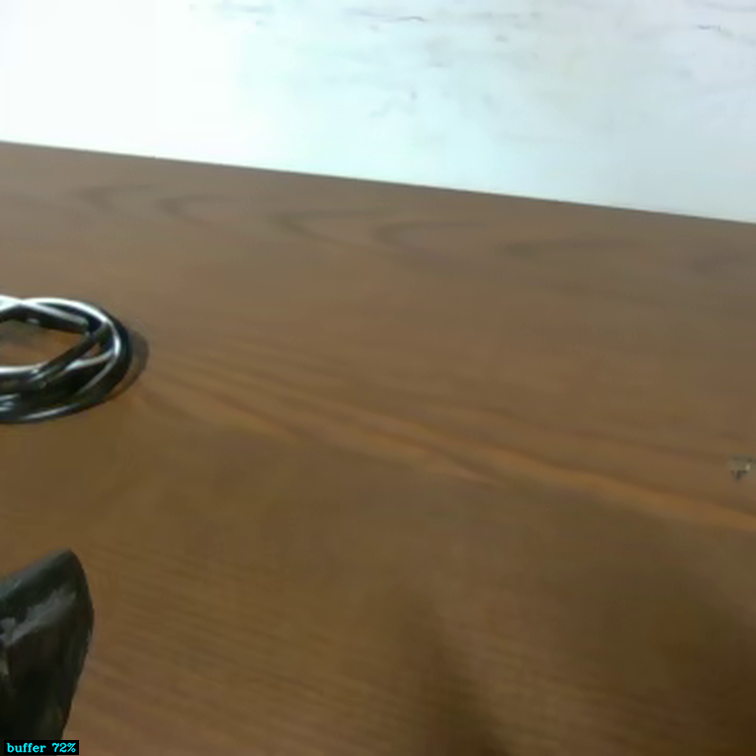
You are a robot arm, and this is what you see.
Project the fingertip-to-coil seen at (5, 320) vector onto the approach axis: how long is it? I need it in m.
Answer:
0.305
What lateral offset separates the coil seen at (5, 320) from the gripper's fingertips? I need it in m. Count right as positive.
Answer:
-0.247
